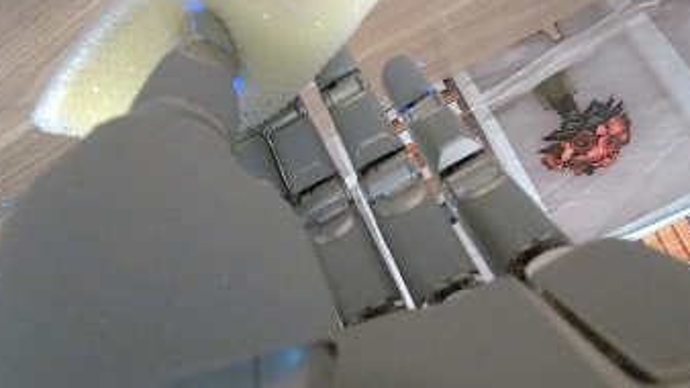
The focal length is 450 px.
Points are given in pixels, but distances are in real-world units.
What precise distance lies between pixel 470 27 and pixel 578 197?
21.3 centimetres

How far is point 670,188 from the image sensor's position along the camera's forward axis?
1.632 feet

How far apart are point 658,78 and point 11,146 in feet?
2.062

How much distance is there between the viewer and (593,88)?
53.2cm

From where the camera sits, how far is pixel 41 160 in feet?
1.237

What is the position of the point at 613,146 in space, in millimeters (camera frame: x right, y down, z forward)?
(293, -48, 518)

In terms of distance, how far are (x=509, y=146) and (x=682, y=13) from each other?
0.709 feet

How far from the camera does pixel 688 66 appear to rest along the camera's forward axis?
506 millimetres

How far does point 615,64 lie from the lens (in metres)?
0.528

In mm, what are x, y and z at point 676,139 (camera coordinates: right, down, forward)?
(347, -52, 500)

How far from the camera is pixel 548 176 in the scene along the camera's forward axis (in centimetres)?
53.6

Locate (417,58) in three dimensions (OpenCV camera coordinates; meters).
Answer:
(0.076, -0.133, 0.492)

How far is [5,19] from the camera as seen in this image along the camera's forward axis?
234 mm

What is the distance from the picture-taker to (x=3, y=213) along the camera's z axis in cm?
43.7

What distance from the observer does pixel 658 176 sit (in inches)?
19.78
